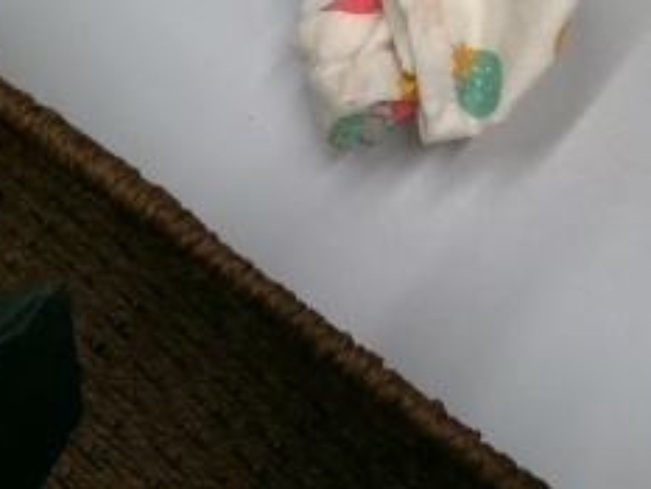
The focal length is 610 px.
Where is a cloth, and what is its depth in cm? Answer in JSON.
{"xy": [434, 40], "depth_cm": 21.8}
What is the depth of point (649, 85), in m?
0.248
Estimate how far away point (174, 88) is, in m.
0.258
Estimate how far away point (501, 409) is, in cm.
21.5
